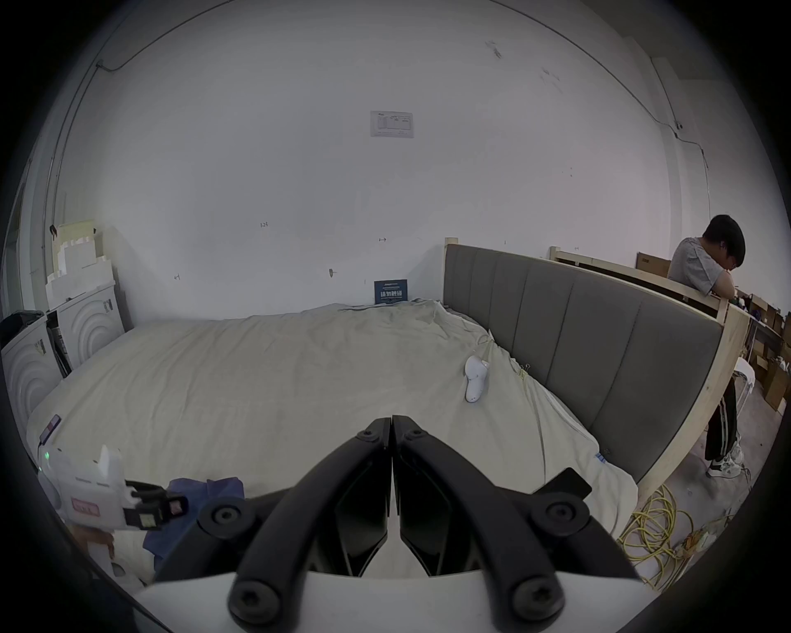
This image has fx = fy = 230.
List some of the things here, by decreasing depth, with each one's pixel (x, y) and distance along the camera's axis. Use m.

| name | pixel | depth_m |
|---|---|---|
| dark blue sign | [389, 291] | 1.266 |
| white paper notice | [383, 123] | 0.944 |

